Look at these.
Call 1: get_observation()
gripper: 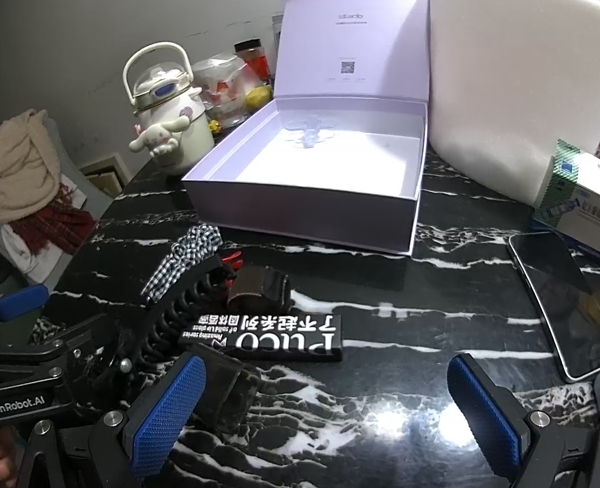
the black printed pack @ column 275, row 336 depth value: 18.3cm
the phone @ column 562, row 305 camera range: 16.1cm
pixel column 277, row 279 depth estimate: 20.0cm
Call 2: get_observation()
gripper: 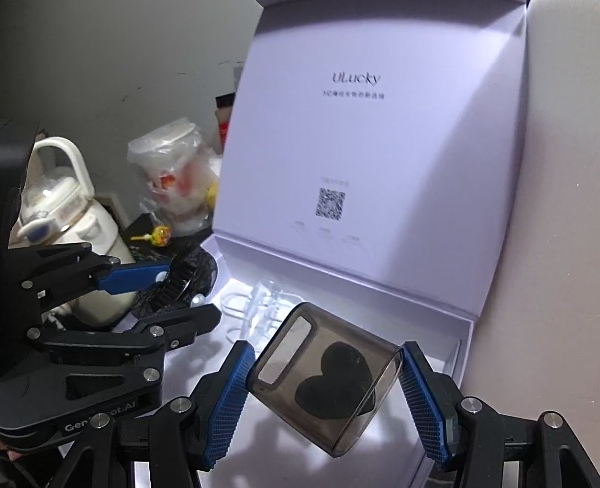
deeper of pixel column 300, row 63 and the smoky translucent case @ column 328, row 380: Pixel column 300, row 63
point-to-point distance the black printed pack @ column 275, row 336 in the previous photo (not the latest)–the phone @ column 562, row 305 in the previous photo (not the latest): 22.6cm
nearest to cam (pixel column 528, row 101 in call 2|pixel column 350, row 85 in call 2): Pixel column 528, row 101 in call 2
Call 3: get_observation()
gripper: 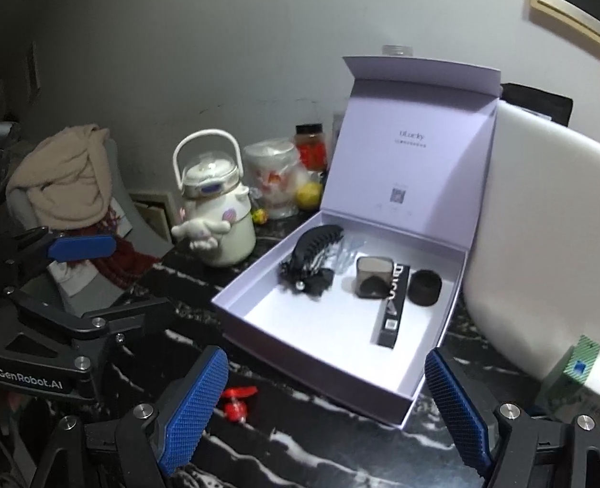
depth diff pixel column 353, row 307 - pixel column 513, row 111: 13.7cm
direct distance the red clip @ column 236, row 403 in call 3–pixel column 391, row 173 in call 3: 33.4cm
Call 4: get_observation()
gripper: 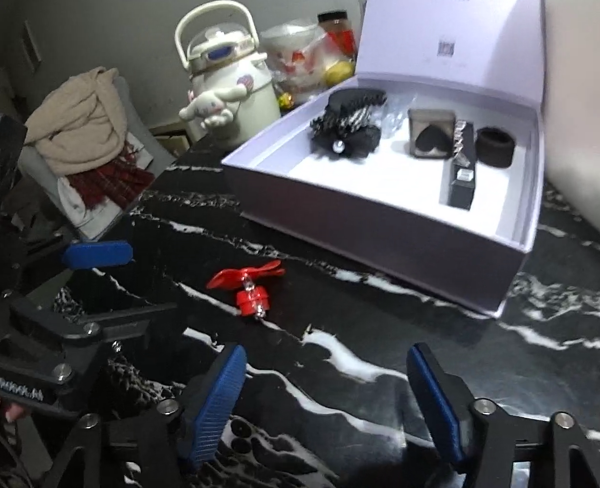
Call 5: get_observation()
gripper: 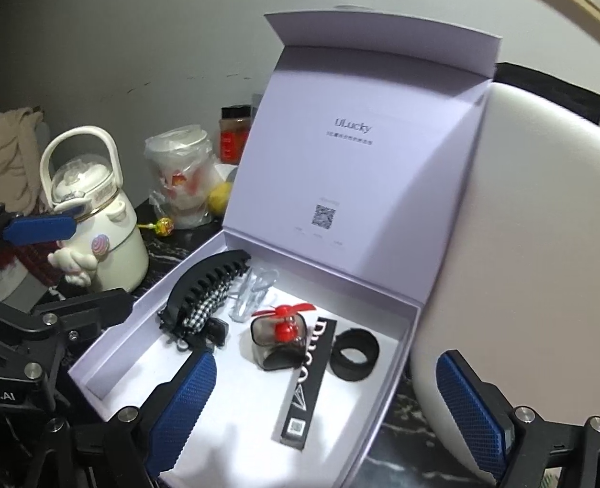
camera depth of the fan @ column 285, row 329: 22.8cm
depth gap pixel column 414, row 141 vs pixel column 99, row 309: 12.1cm
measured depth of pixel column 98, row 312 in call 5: 10.7cm
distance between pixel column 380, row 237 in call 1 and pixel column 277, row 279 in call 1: 9.2cm
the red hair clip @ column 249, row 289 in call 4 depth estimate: 17.7cm
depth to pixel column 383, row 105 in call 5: 23.9cm
